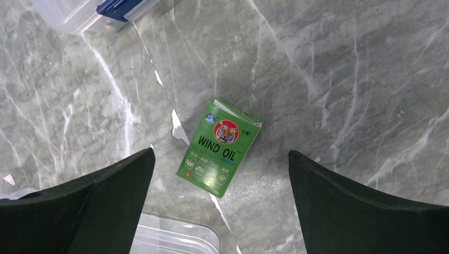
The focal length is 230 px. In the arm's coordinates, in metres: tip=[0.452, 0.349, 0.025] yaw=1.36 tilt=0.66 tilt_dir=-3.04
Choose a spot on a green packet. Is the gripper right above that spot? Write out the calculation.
Green packet: pixel (228, 129)
Going straight down, the gripper lands at: (219, 154)
Error right in the picture ≈ 0.007 m
Error up in the picture ≈ 0.019 m
Picture right, in the arm's axes = (cos(yaw), sin(yaw)) = (cos(1.36), sin(1.36)) = (0.209, 0.978)
Picture up, in the arm's axes = (-sin(yaw), cos(yaw)) = (-0.978, 0.209)
Move = error right · picture right + error up · picture up = 0.007 · (0.209, 0.978) + 0.019 · (-0.978, 0.209) = (-0.017, 0.011) m
Goal = tip + move = (0.452, 0.349) + (-0.017, 0.011) = (0.435, 0.360) m
Distance to move = √((-0.017)² + 0.011²) = 0.02025 m
Lined up (within 0.02 m)? 0.02025 ≥ 0.02, so no
